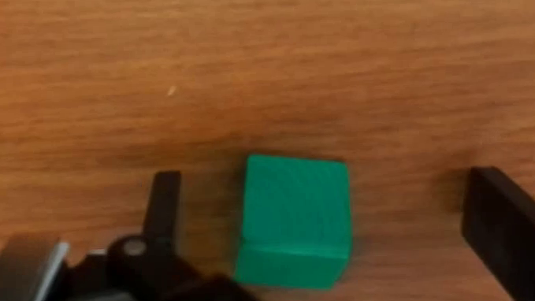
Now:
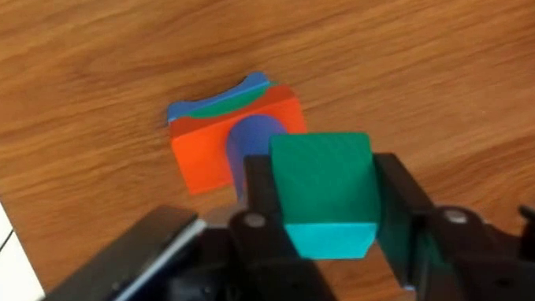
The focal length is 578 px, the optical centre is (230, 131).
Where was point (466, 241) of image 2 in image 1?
on the gripper
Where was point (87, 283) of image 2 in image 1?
on the gripper
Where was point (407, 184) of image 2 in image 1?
on the gripper
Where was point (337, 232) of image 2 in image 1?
moved
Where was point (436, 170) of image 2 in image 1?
out of view
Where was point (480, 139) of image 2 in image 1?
out of view
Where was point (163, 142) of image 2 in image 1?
out of view
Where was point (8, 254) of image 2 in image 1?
out of view
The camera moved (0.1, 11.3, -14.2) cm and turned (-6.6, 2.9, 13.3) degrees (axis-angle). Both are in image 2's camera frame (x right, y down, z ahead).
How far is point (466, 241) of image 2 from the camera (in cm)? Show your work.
In image 1: it moves with the camera, so can't triangulate
Depth by eye ~ 11.9 cm
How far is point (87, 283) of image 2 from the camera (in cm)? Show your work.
In image 1: it moves with the camera, so can't triangulate
Depth by eye ~ 10.3 cm
